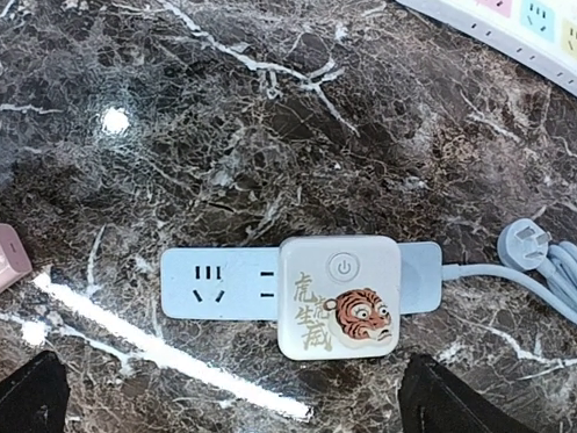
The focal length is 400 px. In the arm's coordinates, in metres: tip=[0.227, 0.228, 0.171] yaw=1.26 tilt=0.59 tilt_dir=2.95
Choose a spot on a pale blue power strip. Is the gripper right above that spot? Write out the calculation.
Pale blue power strip: at (210, 283)
Where the gripper would land: (255, 299)
Error right in the image: about -0.026 m
Error up in the image: about 0.009 m
Image right, in the arm's axes = (cos(yaw), sin(yaw)) = (cos(1.26), sin(1.26)) = (0.306, 0.952)
Image up, in the arm's axes = (-sin(yaw), cos(yaw)) = (-0.952, 0.306)
Move = error right * image right + error up * image up = -0.026 * (0.306, 0.952) + 0.009 * (-0.952, 0.306) = (-0.017, -0.022) m
Goal = tip + move = (0.227, 0.228) + (-0.017, -0.022) = (0.210, 0.206) m
Distance to move = sqrt((-0.017)^2 + (-0.022)^2) = 0.028 m
Lined up (within 0.02 m)? 0.028 >= 0.02, so no
